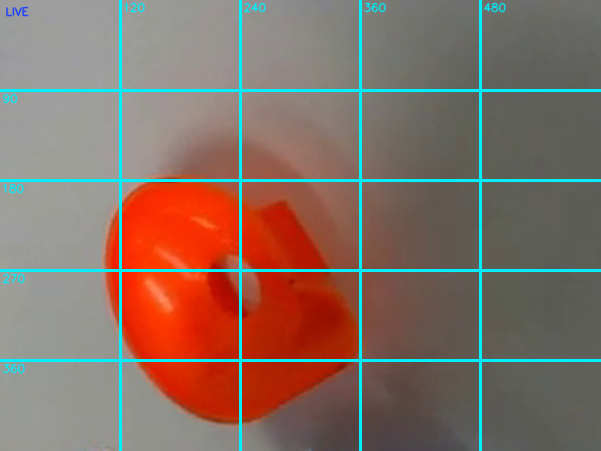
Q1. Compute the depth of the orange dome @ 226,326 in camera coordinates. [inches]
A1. Approx. 6.4 in

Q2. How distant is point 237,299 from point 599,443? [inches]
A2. Approx. 2.7 in

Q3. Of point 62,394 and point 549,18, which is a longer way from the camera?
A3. Point 62,394

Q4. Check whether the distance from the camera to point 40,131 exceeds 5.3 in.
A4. Yes

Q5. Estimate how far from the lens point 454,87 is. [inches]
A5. Approx. 5.4 in

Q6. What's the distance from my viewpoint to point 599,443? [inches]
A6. Approx. 5.3 in

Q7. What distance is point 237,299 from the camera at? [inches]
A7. Approx. 6.6 in

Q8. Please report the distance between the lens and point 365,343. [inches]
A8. Approx. 6.2 in

